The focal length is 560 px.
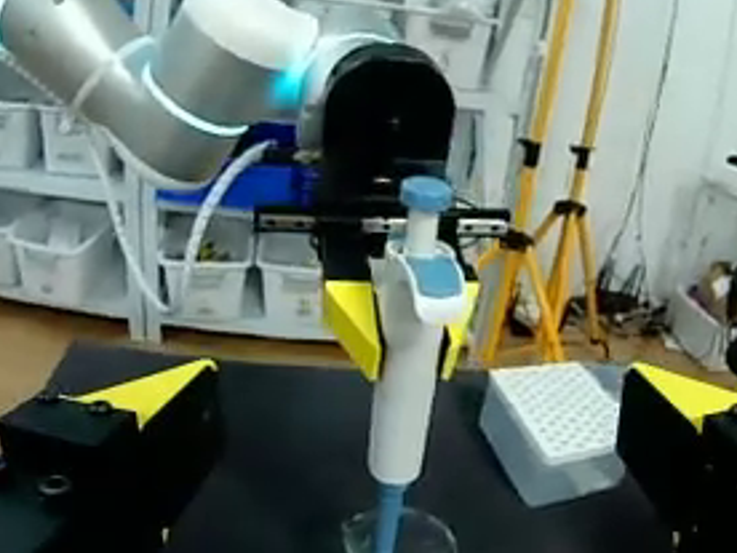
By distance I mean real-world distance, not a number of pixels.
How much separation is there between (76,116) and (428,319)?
0.379 m

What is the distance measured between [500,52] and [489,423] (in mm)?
1721

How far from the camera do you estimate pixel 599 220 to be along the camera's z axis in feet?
7.930

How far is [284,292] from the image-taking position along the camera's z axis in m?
1.846

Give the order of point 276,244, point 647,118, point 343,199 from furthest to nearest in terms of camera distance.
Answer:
point 647,118, point 276,244, point 343,199

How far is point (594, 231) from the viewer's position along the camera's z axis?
2432 millimetres

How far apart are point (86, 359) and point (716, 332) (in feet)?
7.282

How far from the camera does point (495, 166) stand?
85.01 inches

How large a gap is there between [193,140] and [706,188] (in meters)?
2.337

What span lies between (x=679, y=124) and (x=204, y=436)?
2.718 m

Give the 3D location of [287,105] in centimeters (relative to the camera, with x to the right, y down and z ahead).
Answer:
(-6.5, -13.2, 42.3)

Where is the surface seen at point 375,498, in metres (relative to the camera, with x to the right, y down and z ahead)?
(0.002, 0.186, 0.446)

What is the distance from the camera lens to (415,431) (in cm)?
23.8

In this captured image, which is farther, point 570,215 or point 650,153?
point 650,153

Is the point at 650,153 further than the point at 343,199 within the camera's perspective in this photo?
Yes

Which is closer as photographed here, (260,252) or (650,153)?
(260,252)

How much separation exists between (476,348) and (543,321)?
0.318 meters

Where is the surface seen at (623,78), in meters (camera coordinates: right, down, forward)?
(1.105, -0.833, 2.152)

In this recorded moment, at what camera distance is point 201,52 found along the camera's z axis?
1.181 feet

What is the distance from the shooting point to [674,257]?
2.541 meters

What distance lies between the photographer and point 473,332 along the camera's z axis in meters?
2.016

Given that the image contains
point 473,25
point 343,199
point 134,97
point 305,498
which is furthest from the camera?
point 473,25

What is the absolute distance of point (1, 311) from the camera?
1.781m
